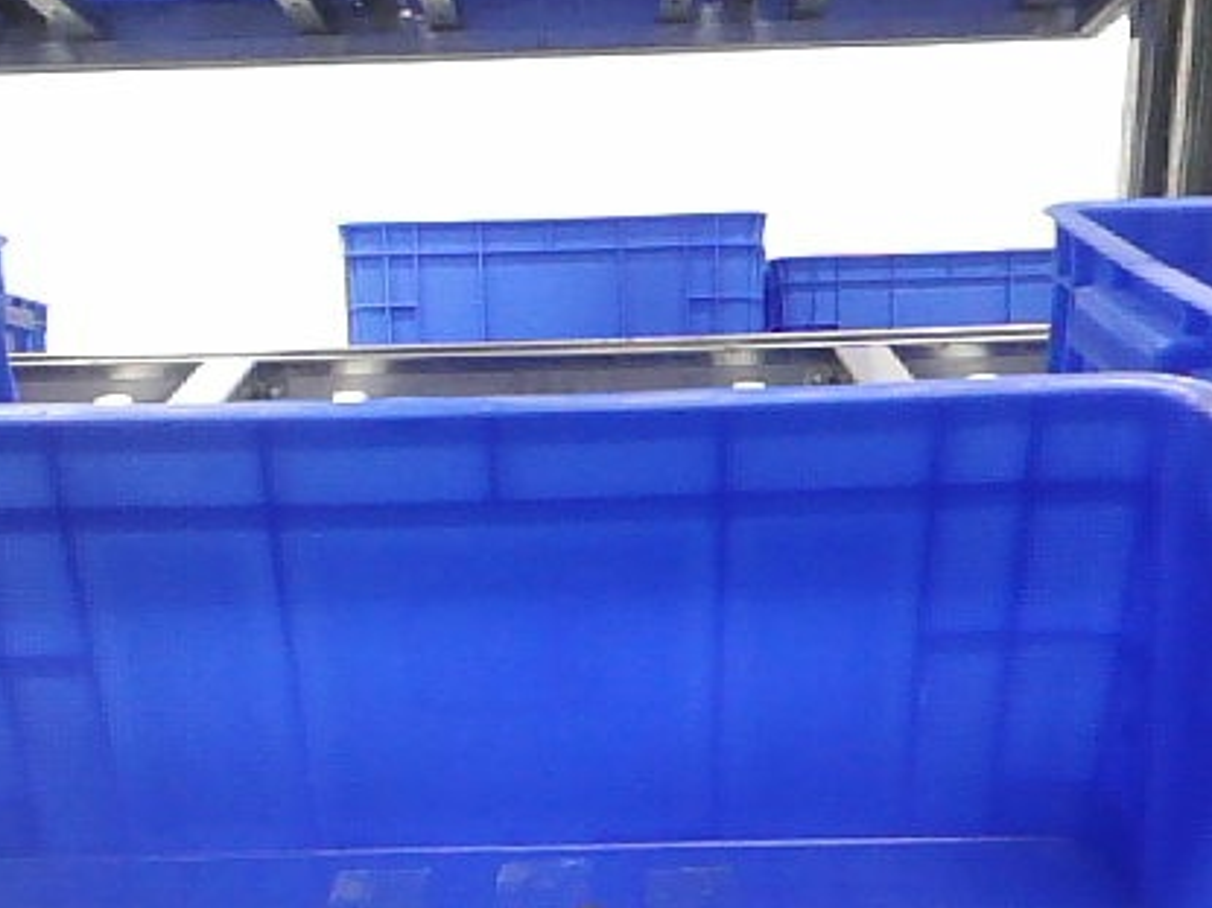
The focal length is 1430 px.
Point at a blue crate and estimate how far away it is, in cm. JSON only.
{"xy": [635, 275], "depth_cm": 130.5}
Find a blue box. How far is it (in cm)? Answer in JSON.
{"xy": [109, 772], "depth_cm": 46.9}
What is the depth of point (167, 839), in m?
0.479
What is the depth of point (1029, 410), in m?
0.417
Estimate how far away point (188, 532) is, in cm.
43.4
